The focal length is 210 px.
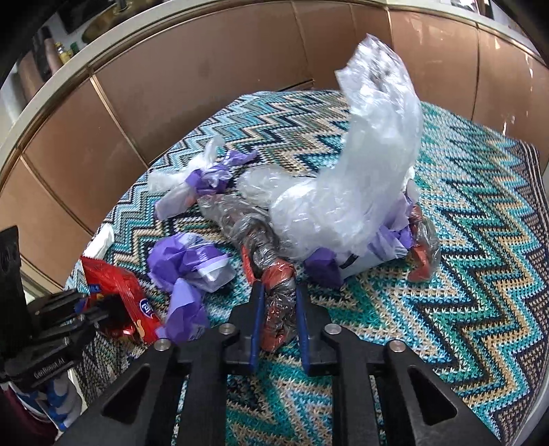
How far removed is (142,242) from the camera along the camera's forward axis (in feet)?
0.674

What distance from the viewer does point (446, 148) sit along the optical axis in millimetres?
176

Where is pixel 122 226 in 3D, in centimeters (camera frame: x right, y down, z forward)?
(-22.3, -1.1, 23.9)

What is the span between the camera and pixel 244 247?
13.0cm

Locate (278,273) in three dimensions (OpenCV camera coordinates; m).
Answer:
(-0.001, 0.022, 0.114)

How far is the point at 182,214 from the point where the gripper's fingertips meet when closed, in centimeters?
14.5

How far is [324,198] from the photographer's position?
8.8 cm

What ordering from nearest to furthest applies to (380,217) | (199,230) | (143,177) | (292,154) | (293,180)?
(380,217) < (293,180) < (199,230) < (292,154) < (143,177)

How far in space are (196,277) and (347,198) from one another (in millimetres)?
103

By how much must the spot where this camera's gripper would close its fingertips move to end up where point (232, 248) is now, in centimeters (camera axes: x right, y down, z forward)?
(-3.9, -2.4, 3.9)

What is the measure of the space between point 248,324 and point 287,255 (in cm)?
5.1

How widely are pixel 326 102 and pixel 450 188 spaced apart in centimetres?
24.1

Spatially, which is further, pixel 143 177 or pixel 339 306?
pixel 143 177

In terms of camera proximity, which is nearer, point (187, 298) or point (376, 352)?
point (376, 352)

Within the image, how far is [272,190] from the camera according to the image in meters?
0.157

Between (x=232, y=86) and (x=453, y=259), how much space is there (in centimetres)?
58.5

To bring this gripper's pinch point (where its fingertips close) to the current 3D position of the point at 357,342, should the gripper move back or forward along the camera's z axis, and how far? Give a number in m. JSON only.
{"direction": "back", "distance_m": 0.060}

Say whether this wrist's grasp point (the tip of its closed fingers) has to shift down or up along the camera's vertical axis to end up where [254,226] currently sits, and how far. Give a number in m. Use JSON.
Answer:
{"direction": "up", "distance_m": 0.041}

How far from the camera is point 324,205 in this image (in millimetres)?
89

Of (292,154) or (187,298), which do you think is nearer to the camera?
(187,298)

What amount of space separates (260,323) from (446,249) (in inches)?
5.43

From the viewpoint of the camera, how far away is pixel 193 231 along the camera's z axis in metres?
0.191

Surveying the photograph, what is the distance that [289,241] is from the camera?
11.8 cm

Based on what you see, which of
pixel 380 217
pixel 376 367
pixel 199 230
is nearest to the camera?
pixel 376 367

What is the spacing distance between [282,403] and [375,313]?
7.8 cm

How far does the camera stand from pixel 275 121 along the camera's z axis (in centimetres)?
28.6

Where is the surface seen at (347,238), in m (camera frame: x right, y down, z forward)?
(0.029, 0.002, 0.086)
